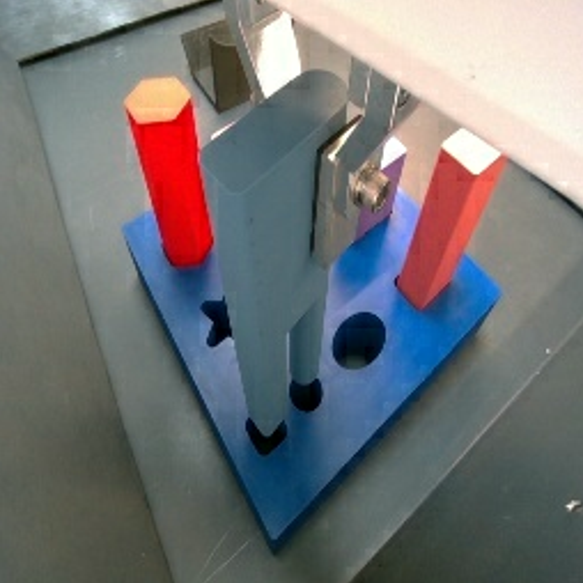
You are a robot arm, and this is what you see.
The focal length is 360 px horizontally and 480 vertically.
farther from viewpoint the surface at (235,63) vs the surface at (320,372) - the surface at (235,63)
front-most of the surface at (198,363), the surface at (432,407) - the surface at (198,363)
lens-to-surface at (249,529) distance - 25.0 cm
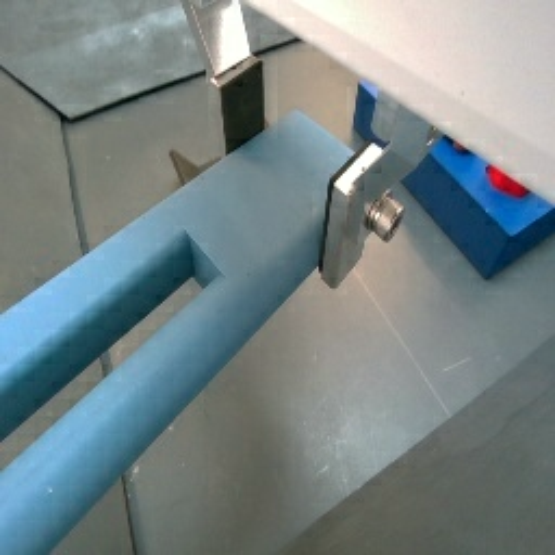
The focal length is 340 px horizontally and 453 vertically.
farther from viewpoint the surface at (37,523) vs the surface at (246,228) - the surface at (246,228)
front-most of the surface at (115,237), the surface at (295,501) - the surface at (115,237)
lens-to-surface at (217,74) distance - 13.6 cm
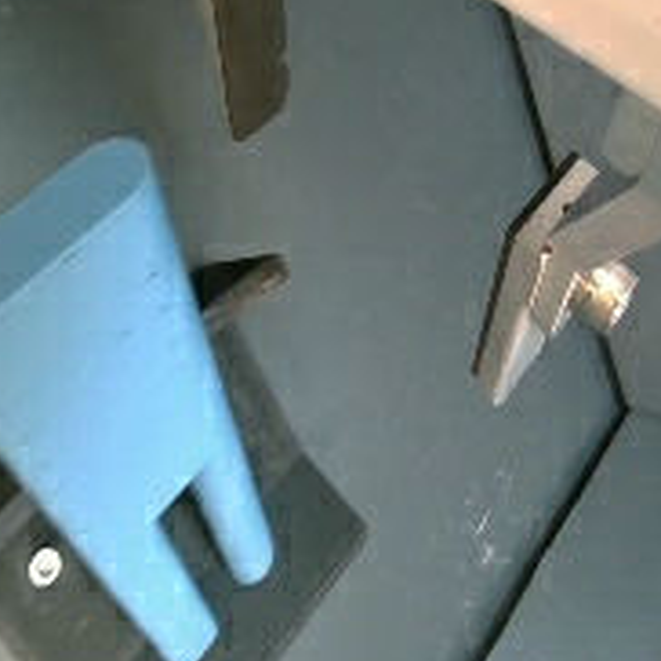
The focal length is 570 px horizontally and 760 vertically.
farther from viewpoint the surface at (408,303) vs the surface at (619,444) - the surface at (619,444)
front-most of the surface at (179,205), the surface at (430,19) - the surface at (179,205)
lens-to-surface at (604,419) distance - 38.5 cm
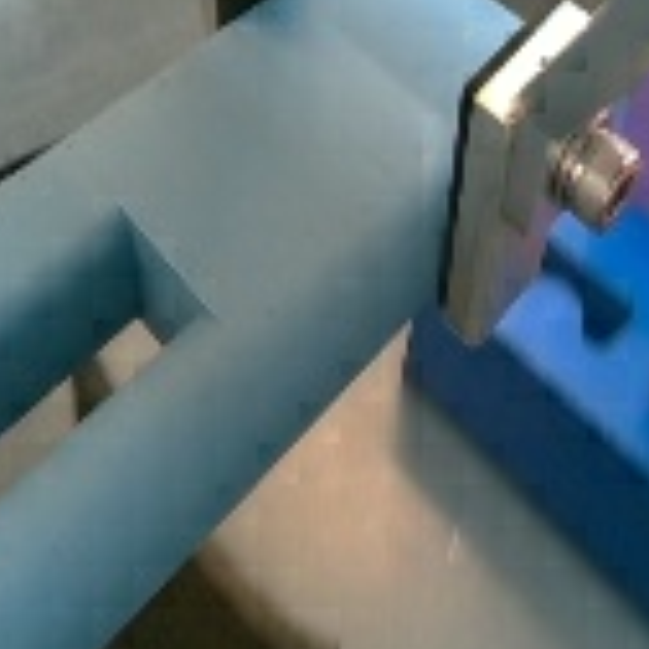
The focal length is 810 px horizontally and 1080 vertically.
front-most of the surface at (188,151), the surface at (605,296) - the surface at (188,151)
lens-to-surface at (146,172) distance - 12.0 cm
